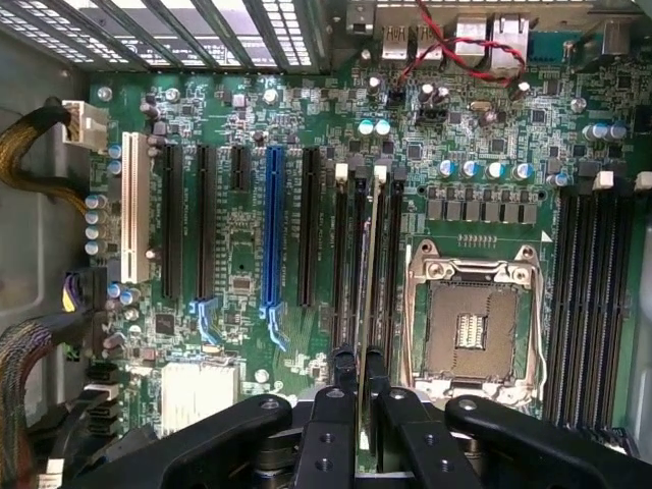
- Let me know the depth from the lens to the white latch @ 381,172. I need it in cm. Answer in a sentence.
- The range from the camera to the white latch @ 381,172 is 21.0 cm.
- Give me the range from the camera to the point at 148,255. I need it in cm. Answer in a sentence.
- The camera is separated from the point at 148,255 by 22.9 cm.
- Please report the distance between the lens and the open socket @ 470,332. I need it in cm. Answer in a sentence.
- Looking through the camera, the open socket @ 470,332 is about 22.9 cm away.
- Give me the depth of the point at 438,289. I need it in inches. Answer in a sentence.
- From the viewpoint of this photo, the point at 438,289 is 9.0 in away.
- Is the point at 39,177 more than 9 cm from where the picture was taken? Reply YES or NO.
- YES
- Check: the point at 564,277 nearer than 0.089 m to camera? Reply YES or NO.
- NO
